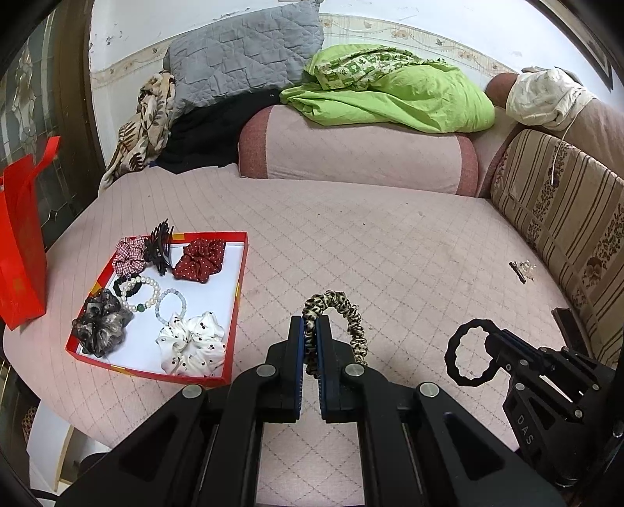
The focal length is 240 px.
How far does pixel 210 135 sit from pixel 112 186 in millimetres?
422

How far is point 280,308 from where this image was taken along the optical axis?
32.2 centimetres

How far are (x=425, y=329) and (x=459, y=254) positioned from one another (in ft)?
0.726

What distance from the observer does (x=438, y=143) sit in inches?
24.21

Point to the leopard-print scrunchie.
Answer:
(343, 312)

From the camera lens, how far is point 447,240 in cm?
45.8

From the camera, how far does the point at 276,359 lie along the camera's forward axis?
0.290 ft

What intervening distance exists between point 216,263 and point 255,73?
67.2cm

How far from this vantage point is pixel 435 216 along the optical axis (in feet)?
1.755

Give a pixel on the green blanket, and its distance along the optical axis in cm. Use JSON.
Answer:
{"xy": [394, 98], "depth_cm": 55.2}

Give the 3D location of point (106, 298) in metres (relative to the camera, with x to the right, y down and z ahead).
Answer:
(-0.286, 0.052, 0.244)

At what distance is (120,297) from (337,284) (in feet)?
1.132

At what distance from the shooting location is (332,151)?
0.636 m

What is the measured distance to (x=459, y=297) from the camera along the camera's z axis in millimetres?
344

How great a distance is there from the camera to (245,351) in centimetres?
26.7

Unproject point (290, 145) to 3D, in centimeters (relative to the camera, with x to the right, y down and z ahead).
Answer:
(-5.7, -33.3, 63.3)

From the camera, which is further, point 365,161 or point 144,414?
point 365,161

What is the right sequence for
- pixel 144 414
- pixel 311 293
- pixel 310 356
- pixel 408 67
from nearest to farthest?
1. pixel 310 356
2. pixel 144 414
3. pixel 311 293
4. pixel 408 67

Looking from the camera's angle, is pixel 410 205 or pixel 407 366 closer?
pixel 407 366
